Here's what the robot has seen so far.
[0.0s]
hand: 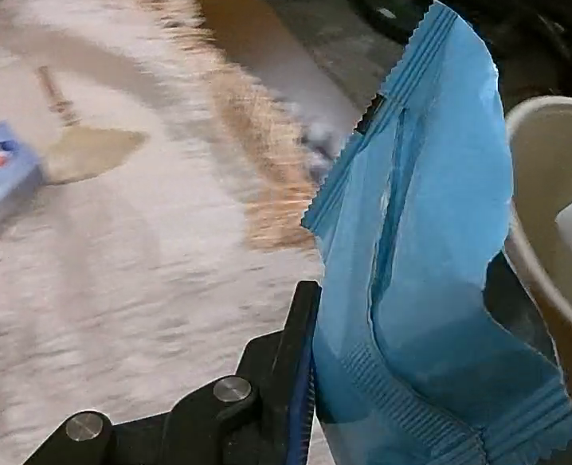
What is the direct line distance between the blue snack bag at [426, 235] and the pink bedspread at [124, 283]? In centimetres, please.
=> Somewhere around 18.7 cm.
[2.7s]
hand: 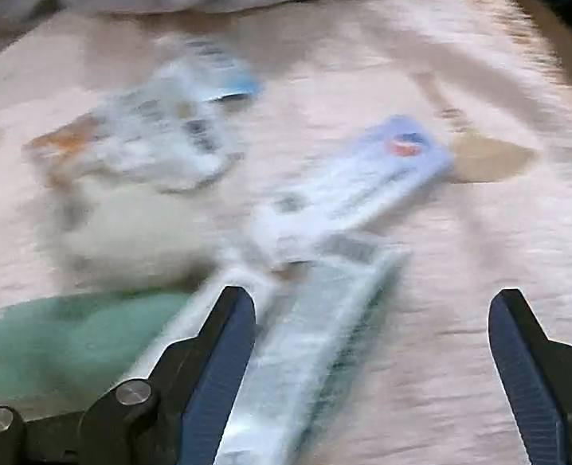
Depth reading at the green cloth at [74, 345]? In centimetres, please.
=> The camera is 20.6 cm from the green cloth at [74, 345].
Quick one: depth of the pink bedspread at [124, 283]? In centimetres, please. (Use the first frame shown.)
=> Looks like 23.1 cm.
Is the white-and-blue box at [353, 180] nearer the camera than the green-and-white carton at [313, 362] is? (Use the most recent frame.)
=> No
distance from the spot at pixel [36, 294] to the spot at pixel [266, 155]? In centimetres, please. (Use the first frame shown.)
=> Roughly 14.6 cm in a straight line.
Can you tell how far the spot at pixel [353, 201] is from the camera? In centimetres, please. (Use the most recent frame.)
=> 26.2 cm from the camera.
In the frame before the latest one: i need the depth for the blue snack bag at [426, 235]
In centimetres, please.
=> 7.7 cm or so.
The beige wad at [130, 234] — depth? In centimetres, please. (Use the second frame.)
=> Approximately 21.1 cm.
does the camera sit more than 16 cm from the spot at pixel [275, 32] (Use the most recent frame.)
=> Yes
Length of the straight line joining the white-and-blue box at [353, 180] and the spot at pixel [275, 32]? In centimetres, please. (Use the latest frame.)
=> It comes to 16.4 cm.
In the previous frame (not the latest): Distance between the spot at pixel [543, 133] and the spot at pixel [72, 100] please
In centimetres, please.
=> Estimated: 38.8 cm.
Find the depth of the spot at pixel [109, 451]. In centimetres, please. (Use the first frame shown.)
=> The depth is 7.1 cm.
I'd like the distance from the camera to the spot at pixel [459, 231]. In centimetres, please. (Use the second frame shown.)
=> Maybe 26.4 cm.
